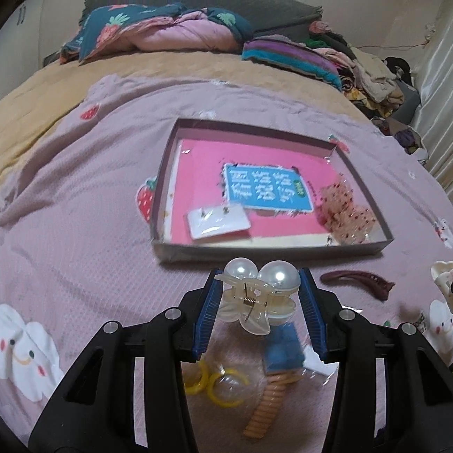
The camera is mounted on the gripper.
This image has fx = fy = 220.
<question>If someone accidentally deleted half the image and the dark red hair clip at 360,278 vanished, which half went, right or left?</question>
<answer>right</answer>
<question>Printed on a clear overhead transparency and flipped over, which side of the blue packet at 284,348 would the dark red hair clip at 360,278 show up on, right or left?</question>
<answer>left</answer>
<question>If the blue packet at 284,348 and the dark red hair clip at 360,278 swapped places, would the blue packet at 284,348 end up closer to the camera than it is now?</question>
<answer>no</answer>
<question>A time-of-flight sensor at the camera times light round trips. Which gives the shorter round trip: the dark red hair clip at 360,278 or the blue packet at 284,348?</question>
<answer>the blue packet</answer>
